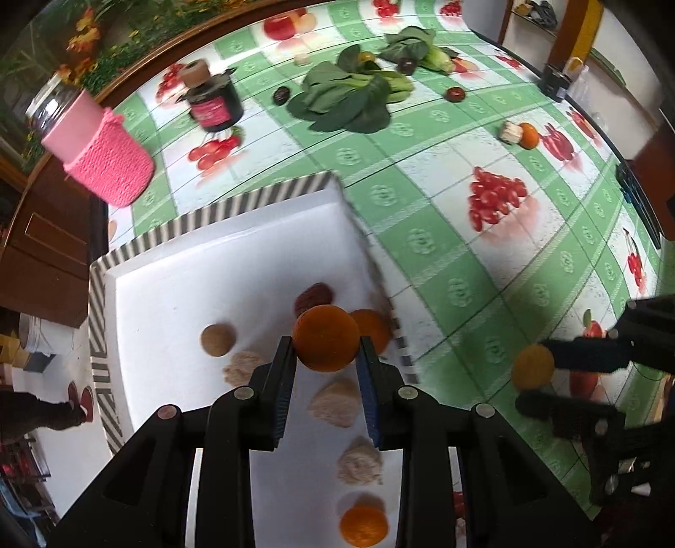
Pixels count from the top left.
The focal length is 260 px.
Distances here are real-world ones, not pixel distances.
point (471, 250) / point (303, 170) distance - 157 mm
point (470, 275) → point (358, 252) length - 88 mm
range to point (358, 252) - 189 mm
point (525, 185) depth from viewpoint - 194 mm
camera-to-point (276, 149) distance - 230 mm
